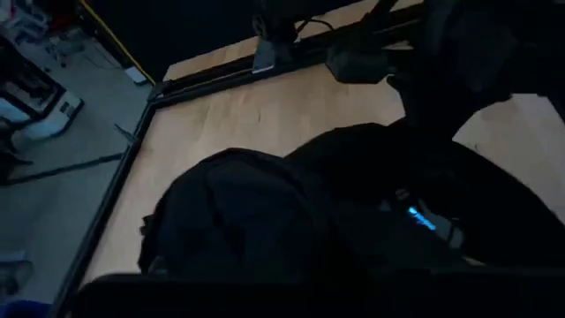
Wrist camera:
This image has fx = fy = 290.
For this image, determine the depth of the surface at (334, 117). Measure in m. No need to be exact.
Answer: 0.5 m.
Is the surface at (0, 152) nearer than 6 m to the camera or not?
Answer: Yes.
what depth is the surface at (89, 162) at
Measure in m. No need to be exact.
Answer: 2.5 m.
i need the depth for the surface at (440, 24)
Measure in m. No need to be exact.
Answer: 0.2 m.
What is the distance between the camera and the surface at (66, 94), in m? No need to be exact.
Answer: 3.2 m.
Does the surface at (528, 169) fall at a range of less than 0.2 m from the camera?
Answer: No.
